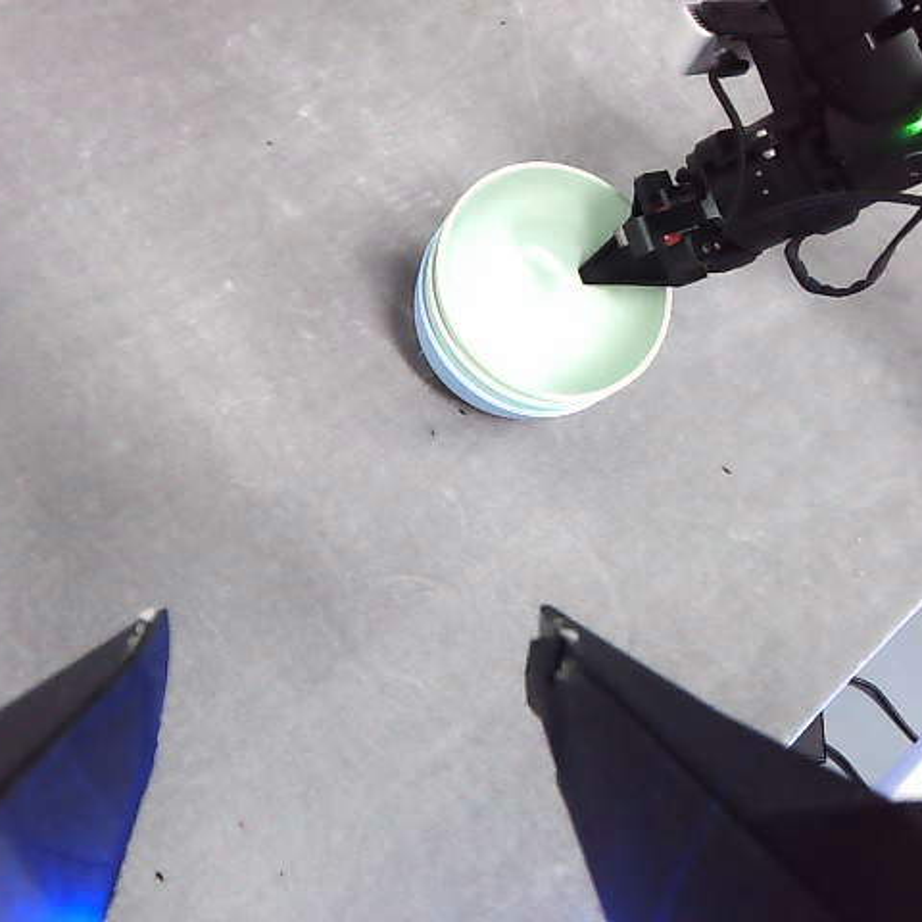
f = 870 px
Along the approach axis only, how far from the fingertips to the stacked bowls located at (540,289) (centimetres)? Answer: 42.8 cm
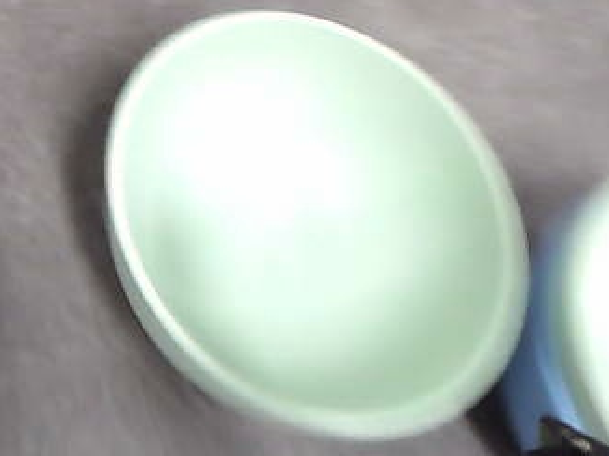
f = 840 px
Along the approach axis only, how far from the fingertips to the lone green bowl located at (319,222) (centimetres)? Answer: 18.2 cm
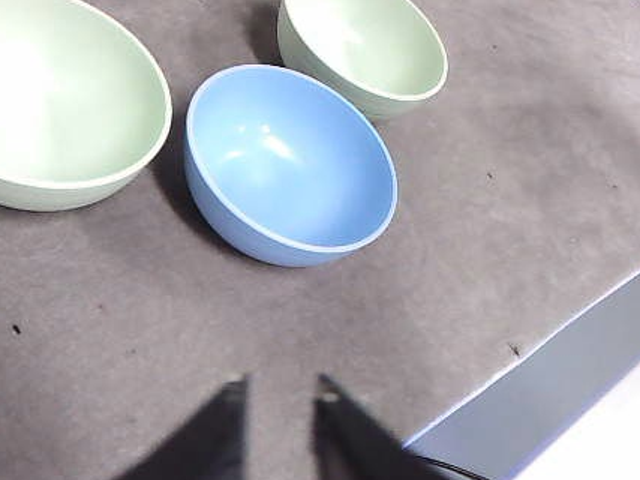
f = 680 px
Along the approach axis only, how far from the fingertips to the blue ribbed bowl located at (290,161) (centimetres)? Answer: 34.2 cm
